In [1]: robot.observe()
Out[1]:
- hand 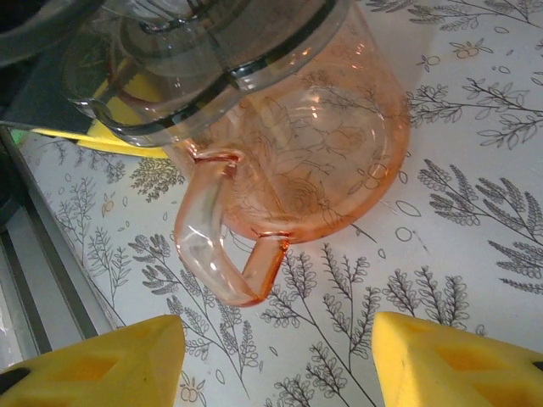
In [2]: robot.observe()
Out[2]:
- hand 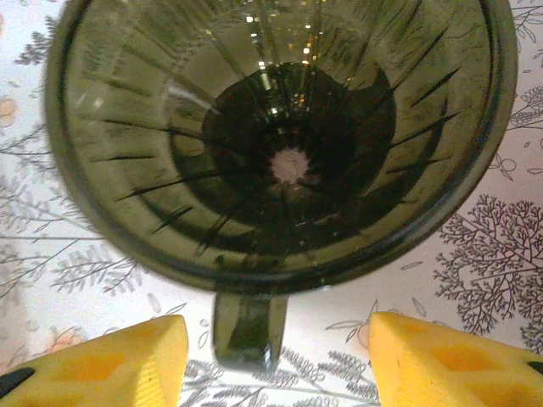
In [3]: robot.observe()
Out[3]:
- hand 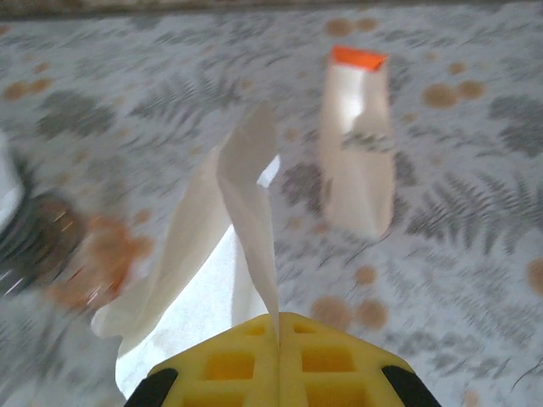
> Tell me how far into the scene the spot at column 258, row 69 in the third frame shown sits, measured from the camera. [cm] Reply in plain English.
Roughly 46.9 centimetres from the viewpoint.
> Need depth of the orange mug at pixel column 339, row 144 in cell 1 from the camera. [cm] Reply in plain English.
I'd say 16.4 centimetres.
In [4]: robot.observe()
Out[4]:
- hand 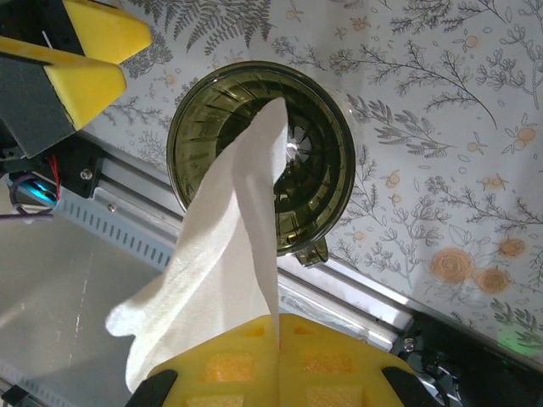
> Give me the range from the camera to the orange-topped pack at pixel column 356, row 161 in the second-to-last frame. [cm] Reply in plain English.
Looks like 38.4 centimetres.
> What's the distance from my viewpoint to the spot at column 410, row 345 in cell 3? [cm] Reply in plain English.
About 30.9 centimetres from the camera.
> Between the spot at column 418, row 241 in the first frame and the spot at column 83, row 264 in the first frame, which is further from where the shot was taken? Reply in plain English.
The spot at column 83, row 264 in the first frame is further away.
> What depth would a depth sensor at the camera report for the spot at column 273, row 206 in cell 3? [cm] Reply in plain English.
I'd say 38.1 centimetres.
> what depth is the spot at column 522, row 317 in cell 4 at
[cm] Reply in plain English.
Its depth is about 33.1 centimetres.
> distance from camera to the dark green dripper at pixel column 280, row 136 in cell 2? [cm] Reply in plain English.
It's about 14.2 centimetres away.
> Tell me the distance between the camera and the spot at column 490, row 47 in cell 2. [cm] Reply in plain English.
About 6.7 centimetres.
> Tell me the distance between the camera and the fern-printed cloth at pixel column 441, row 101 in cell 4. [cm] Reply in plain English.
About 29.7 centimetres.
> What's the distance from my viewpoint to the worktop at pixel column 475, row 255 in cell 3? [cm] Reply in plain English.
33.5 centimetres.
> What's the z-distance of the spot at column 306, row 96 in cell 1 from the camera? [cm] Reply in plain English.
Around 18.6 centimetres.
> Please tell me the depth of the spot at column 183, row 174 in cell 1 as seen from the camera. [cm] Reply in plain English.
Roughly 20.1 centimetres from the viewpoint.
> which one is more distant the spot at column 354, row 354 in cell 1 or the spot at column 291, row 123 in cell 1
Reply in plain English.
The spot at column 291, row 123 in cell 1 is the farther one.
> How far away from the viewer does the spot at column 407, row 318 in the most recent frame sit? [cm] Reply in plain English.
Approximately 36.4 centimetres.
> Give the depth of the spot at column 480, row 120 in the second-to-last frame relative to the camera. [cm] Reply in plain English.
Somewhere near 39.8 centimetres.
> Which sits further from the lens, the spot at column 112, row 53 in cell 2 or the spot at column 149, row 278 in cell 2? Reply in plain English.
The spot at column 149, row 278 in cell 2 is further away.
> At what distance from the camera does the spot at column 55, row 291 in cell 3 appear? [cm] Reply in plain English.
Close to 36.6 centimetres.
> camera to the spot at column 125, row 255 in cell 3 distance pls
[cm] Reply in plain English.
Its depth is about 37.5 centimetres.
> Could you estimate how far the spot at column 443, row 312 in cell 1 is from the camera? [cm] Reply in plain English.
11.8 centimetres or so.
